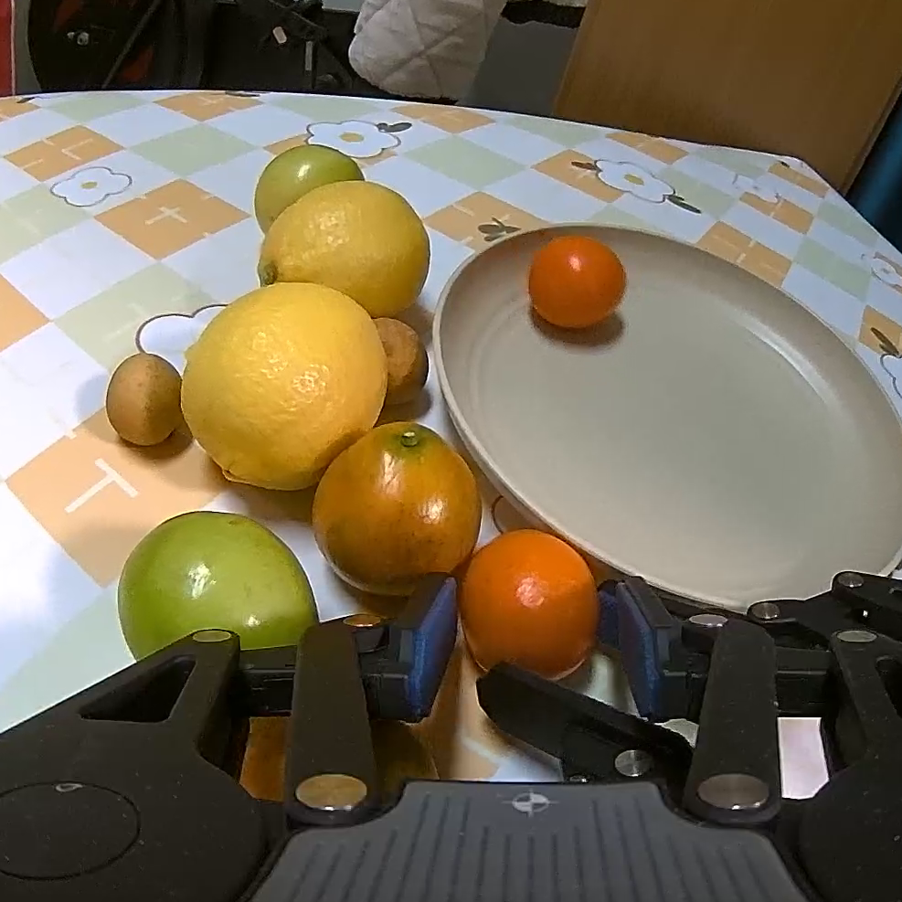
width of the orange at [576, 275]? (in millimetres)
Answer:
39 millimetres.
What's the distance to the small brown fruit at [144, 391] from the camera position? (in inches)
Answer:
6.9 inches.
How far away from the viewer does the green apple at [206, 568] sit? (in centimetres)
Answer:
12.5 centimetres.
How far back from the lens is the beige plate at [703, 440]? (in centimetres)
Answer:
25.4 centimetres.
